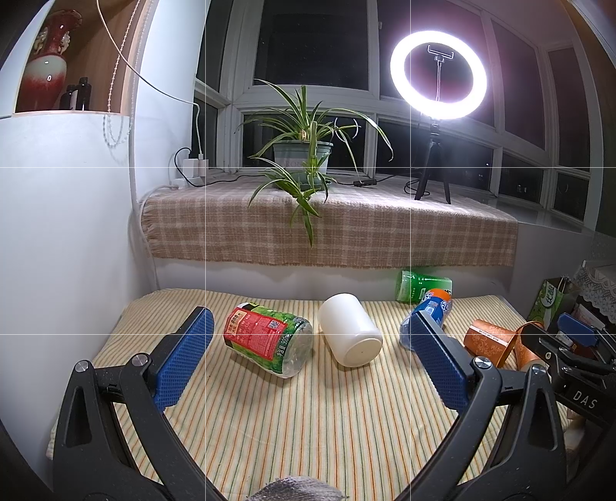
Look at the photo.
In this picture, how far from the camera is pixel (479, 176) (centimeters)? Somewhere near 115.4 cm.
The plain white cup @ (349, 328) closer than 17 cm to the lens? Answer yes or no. No.
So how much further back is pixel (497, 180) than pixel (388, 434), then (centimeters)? Looks like 92.4 cm.
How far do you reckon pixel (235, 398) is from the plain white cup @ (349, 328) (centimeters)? That's roughly 17.3 cm.
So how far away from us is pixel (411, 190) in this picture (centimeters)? Its depth is about 68.4 cm.
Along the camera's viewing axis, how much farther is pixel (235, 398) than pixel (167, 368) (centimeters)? Roughly 17.7 cm.
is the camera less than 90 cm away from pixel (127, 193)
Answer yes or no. Yes.
